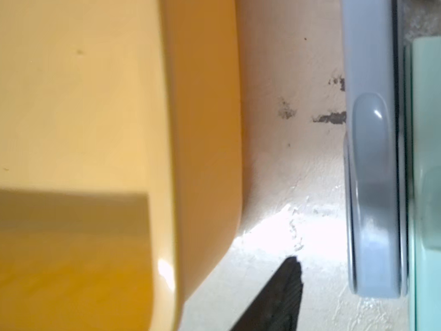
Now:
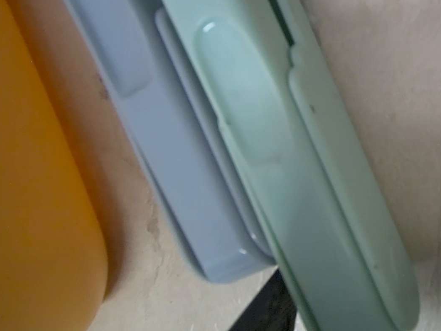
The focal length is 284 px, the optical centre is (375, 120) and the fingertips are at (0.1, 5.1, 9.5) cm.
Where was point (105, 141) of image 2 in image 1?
[267, 145]
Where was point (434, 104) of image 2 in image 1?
out of view
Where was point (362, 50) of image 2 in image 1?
out of view
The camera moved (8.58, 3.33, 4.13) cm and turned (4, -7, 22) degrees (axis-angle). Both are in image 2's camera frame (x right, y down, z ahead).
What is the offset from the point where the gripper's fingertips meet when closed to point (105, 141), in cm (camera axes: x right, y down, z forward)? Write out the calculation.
Same point in image 1: (267, 145)
Lens distortion: small
Without the rotation = (267, 145) rotated by (-4, 7, -22) degrees = (324, 195)
Parallax in x = 324 − 105 = 219 px
Pixels from centre = 324 − 375 = -51 px
Depth = (focal length × move right − pixels from centre × move ahead) / parallax = (284 × 8.58 − (-51) × 4.13) / 219 = (2436.72 − (-210.63)) / 219 = 2647.35 / 219 = 12.1 cm
Right of the camera = (x − centre x) × depth / focal length = (105 − 375) × 12.1 / 284 = -11.5 cm
Down from the camera = (y − centre y) × depth / focal length = (141 − 120) × 12.1 / 284 = 0.9 cm
Offset = (right, down, depth) − fingertips = (-11.5, 0.9, 12.1) − (0.1, 5.1, 9.5) = (-11.6, -4.2, 2.6) cm
Would the fingertips close on that exact spot? no
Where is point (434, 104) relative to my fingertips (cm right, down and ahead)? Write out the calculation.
Same point in image 1: out of view, so can't triangulate
Depth by eye ≈ 9.5 cm
Right of the camera = (x − centre x) × depth / focal length = (434 − 375) × 9.5 / 284 = 2.0 cm
Down from the camera = (y − centre y) × depth / focal length = (104 − 120) × 9.5 / 284 = -0.5 cm
Offset = (right, down, depth) − fingertips = (2.0, -0.5, 9.5) − (0.1, 5.1, 9.5) = (1.9, -5.6, 0.0) cm
Would the fingertips close on that exact spot? no
